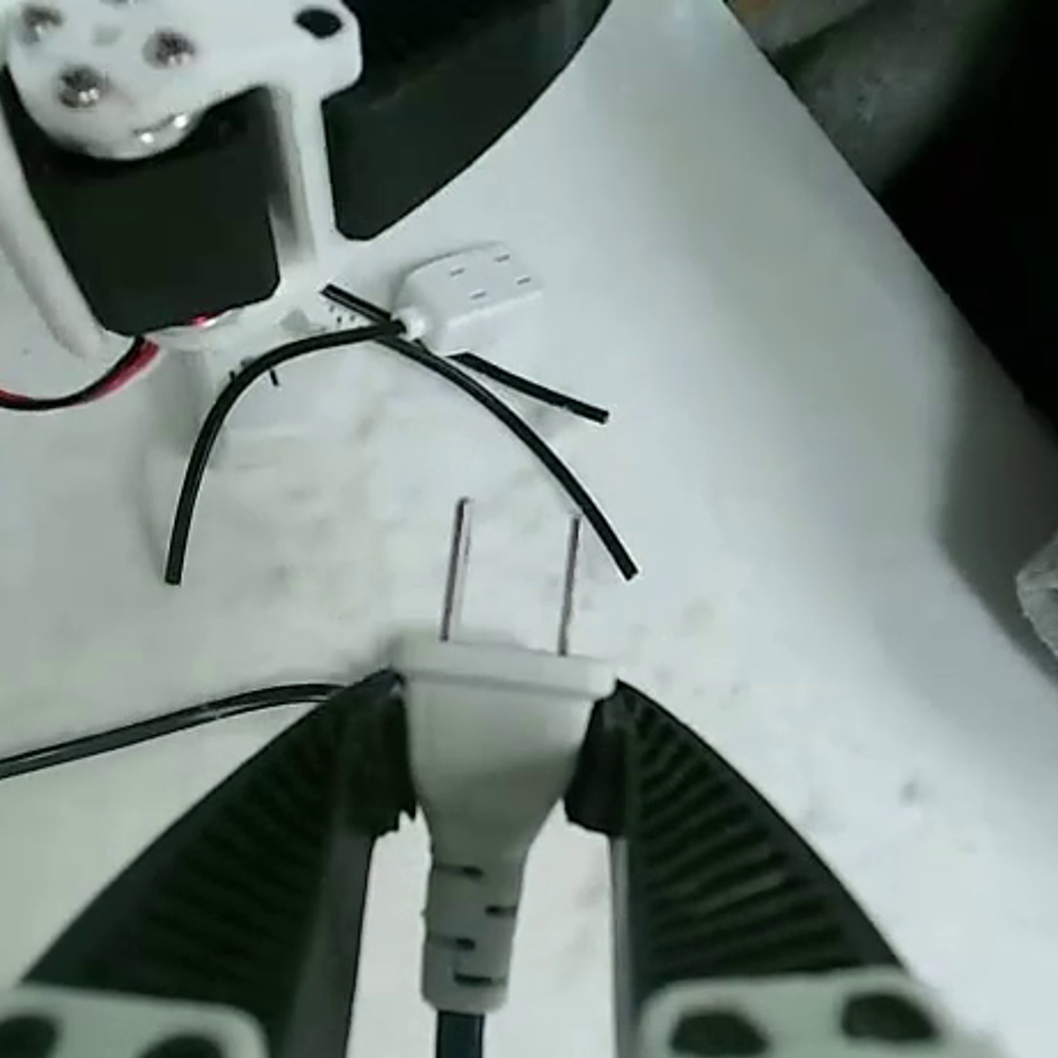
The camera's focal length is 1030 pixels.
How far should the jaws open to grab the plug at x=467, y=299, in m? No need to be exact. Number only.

0.03

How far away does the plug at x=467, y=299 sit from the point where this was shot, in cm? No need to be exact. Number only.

36

